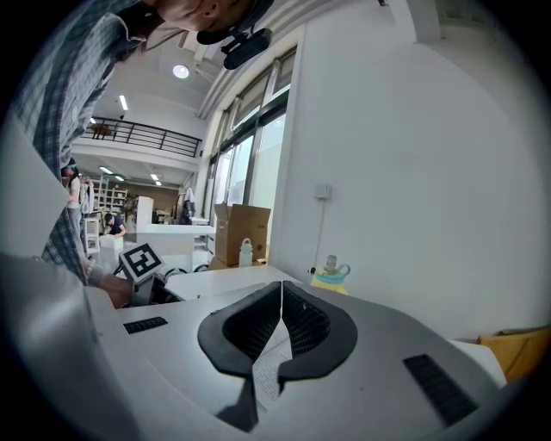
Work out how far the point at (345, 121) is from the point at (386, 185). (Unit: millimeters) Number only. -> 434
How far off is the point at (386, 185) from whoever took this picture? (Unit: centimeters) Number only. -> 46.6
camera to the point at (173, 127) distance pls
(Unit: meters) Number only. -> 3.446
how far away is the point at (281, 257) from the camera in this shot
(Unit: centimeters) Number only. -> 87.0
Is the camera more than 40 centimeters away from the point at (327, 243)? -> yes
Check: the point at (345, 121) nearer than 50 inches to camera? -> yes
